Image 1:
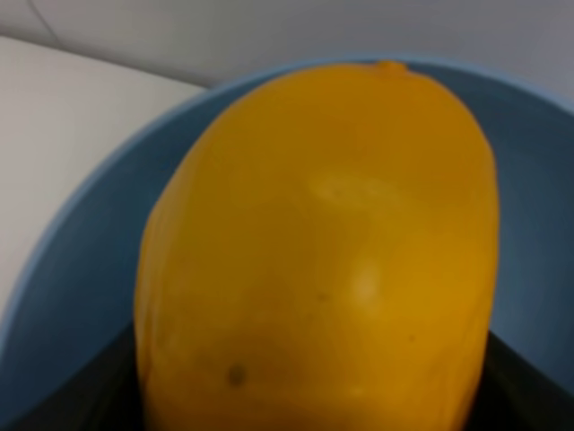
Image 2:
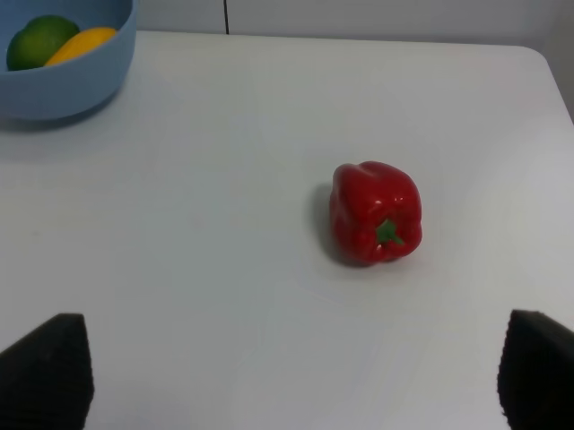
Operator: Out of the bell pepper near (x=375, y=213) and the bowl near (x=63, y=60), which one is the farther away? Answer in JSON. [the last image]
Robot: {"estimate": "bowl"}
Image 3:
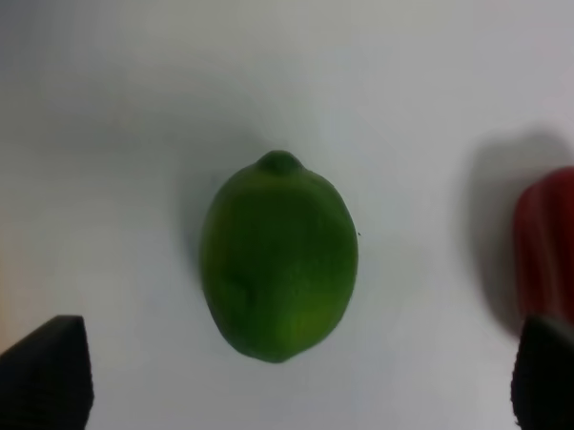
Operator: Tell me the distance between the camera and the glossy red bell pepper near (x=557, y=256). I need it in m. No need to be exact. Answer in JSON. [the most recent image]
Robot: {"estimate_m": 0.21}
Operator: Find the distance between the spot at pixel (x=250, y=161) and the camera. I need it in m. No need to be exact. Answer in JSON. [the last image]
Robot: {"estimate_m": 0.27}
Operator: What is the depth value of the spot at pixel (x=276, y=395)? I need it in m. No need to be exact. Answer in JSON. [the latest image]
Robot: {"estimate_m": 0.27}
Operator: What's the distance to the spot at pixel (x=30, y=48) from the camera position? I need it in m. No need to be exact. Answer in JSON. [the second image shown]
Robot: {"estimate_m": 0.53}
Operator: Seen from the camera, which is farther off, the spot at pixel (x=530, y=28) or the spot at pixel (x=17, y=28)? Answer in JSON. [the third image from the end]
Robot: {"estimate": "spot at pixel (x=17, y=28)"}
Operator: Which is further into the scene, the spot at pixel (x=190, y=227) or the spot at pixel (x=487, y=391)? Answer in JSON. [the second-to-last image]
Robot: {"estimate": "spot at pixel (x=190, y=227)"}
